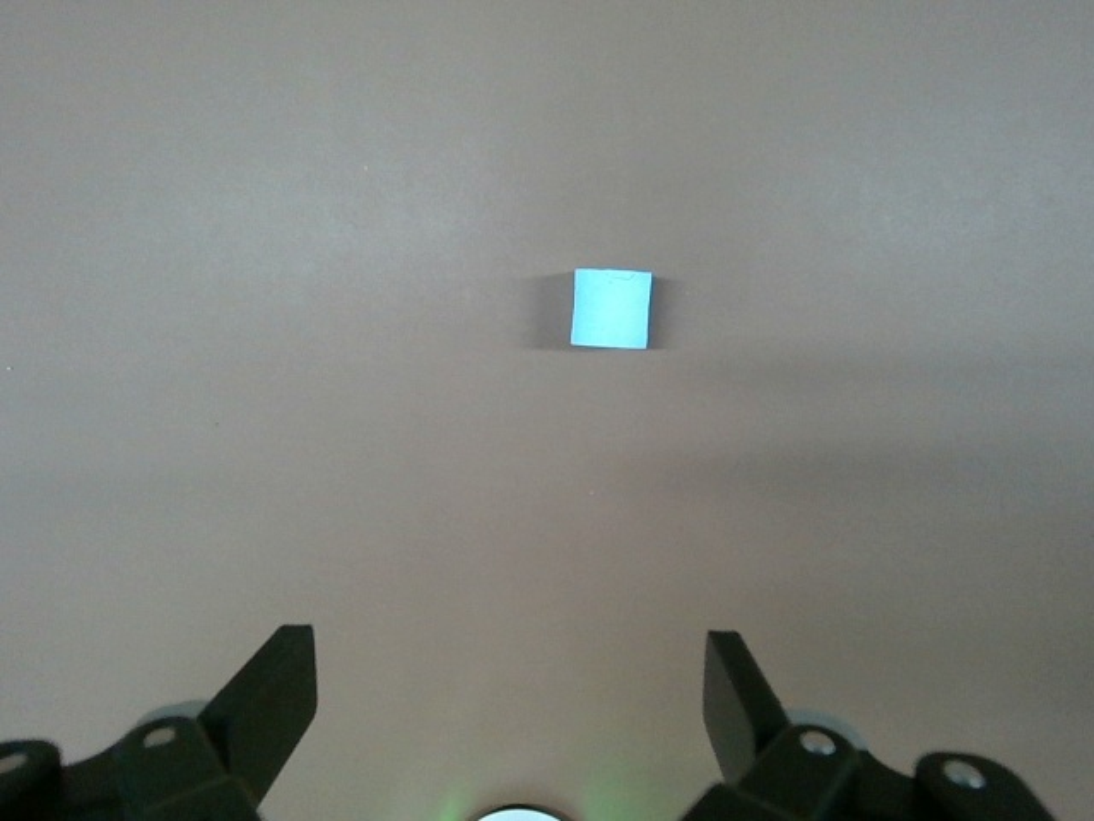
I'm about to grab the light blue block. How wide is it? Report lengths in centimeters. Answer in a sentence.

Side to side, the width of the light blue block is about 5.8 cm.

